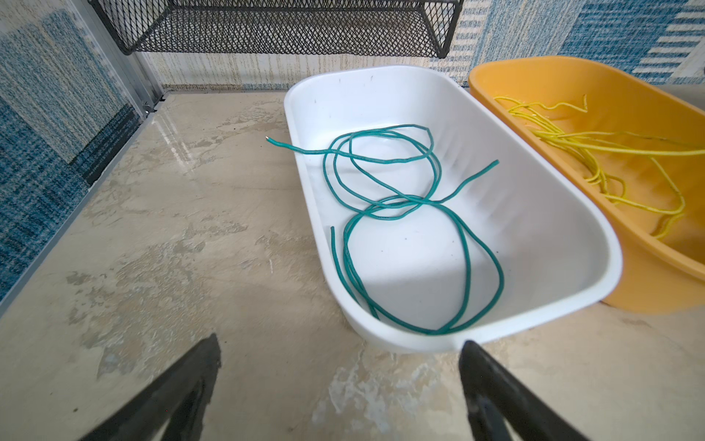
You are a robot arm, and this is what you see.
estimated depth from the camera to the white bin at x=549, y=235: 6.4 inches
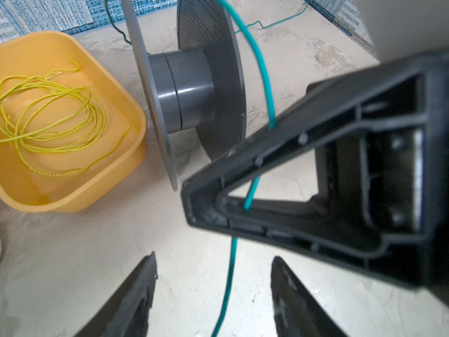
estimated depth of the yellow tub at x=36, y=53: 11.9 inches
